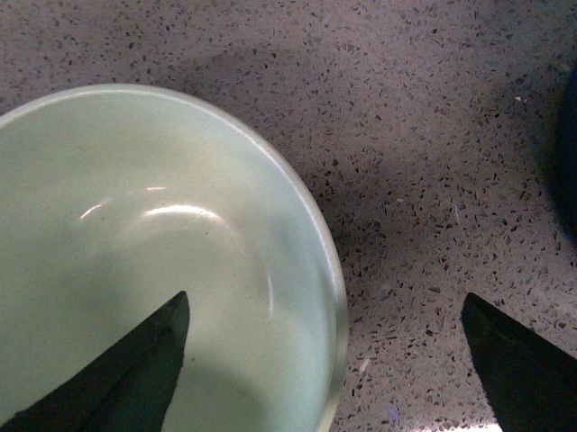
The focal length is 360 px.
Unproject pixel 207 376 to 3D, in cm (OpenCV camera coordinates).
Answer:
(-3.2, 6.3, 14.3)

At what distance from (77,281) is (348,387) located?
11.6cm

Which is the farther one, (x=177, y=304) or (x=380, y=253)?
(x=380, y=253)

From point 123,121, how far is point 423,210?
0.361ft

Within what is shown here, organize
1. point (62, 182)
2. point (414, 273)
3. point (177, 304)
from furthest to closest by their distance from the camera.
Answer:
point (414, 273), point (62, 182), point (177, 304)

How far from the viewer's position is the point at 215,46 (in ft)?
0.498

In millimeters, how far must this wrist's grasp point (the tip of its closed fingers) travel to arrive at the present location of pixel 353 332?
49

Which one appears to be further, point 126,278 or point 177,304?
point 126,278

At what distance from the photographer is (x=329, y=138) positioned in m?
0.146

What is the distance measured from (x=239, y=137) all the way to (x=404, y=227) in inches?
3.19

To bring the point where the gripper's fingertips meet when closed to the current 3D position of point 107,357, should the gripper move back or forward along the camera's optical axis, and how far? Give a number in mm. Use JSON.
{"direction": "back", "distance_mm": 29}

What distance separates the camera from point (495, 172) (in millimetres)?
140

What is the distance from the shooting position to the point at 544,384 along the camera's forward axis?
72 mm

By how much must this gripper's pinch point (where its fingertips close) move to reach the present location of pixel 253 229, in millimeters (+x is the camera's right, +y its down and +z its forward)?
(-21, -19, 39)

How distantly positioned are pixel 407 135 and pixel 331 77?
3.9 cm

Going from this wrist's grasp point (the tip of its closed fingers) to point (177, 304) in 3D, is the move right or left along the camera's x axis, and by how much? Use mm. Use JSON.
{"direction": "left", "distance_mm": 36}

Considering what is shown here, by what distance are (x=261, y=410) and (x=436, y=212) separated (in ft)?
0.327

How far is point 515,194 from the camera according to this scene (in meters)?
0.139

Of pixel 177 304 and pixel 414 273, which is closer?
pixel 177 304

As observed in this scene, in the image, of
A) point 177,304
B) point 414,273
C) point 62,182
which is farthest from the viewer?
point 414,273

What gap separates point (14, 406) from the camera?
4.69 inches

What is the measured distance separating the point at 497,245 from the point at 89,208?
15.5 centimetres

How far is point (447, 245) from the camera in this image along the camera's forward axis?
5.50 inches

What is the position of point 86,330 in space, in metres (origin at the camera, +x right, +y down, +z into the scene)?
(-0.082, 0.045, 0.144)

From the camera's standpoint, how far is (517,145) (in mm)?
140

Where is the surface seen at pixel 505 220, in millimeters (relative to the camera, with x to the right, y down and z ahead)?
(84, 0, 139)

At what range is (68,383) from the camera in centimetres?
6.5
